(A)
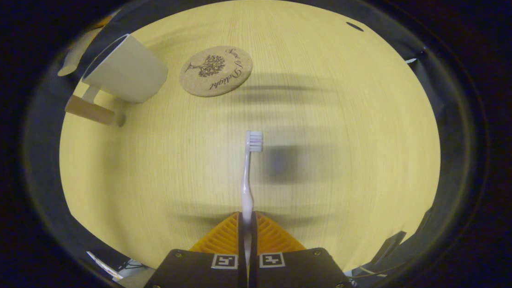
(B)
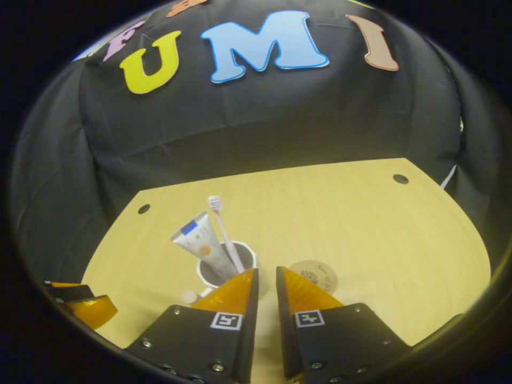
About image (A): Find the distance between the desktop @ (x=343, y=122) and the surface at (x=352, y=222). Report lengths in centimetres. Approximately 15.1 cm
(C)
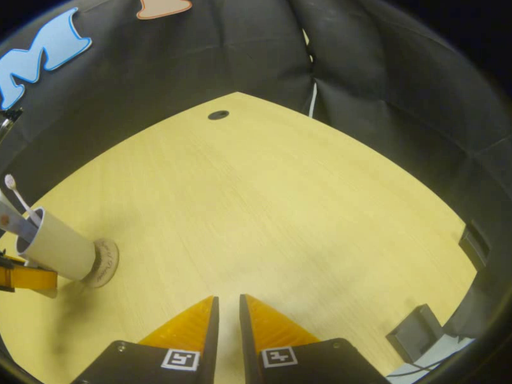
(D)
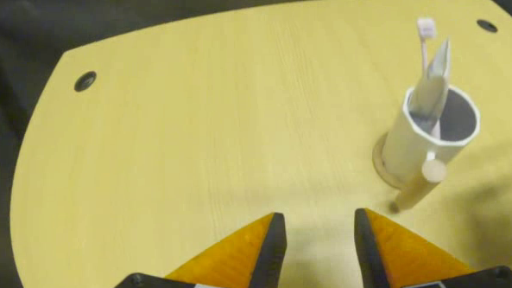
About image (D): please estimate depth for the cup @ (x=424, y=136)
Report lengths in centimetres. Approximately 22.4 cm
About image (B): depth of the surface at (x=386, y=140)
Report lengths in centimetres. Approximately 48.4 cm
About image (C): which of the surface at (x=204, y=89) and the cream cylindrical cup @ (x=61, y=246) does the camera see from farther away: The surface at (x=204, y=89)
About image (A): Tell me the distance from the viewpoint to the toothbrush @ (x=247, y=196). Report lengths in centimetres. Approximately 15.2 cm
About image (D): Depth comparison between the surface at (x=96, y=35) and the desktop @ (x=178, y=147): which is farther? The surface at (x=96, y=35)
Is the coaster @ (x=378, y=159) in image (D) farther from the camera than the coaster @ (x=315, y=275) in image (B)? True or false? True
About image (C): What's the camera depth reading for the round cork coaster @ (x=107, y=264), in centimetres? Approximately 22.7 cm
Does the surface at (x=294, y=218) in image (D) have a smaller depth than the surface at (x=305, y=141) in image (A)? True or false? False
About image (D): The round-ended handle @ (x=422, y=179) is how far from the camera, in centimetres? Approximately 21.4 cm
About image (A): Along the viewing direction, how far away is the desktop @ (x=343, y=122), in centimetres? Approximately 17.1 cm
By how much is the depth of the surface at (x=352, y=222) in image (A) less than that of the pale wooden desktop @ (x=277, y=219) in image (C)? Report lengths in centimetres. 10.4 cm
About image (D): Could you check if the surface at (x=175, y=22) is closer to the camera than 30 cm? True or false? False
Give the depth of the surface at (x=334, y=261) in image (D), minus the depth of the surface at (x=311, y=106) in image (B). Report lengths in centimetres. -15.6 cm
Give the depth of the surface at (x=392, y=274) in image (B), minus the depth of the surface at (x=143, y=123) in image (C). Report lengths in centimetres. -36.0 cm
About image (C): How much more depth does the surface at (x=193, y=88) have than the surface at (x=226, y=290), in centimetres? Approximately 37.3 cm
